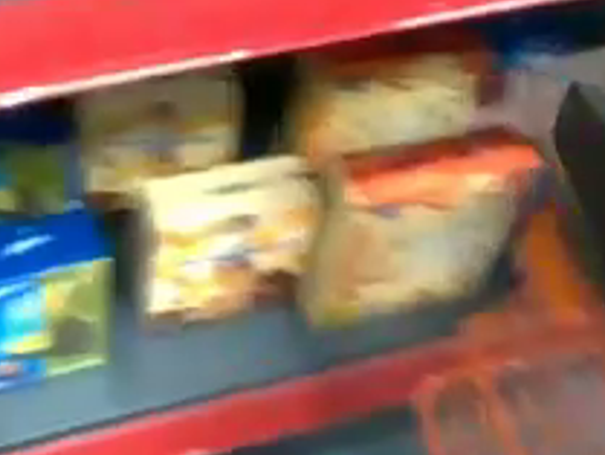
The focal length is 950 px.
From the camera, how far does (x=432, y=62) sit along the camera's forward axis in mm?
787

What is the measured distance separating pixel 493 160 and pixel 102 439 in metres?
0.381

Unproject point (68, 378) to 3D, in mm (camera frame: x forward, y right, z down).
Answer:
(778, -195, 126)

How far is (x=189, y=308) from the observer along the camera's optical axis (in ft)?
2.592

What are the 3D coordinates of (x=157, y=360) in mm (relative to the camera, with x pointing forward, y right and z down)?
(802, -124, 112)

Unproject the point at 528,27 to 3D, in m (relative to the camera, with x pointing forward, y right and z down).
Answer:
(0.851, 0.189, -0.173)

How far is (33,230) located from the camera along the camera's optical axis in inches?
25.52

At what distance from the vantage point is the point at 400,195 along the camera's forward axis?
736 millimetres

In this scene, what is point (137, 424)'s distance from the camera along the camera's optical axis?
0.786 meters

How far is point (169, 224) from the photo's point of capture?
2.231 feet

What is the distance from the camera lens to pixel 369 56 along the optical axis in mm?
771

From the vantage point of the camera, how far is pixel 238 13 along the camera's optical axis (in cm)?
39.8

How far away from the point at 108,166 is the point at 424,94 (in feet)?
0.878

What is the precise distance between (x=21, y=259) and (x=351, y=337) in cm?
33.1

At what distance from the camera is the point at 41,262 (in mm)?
637
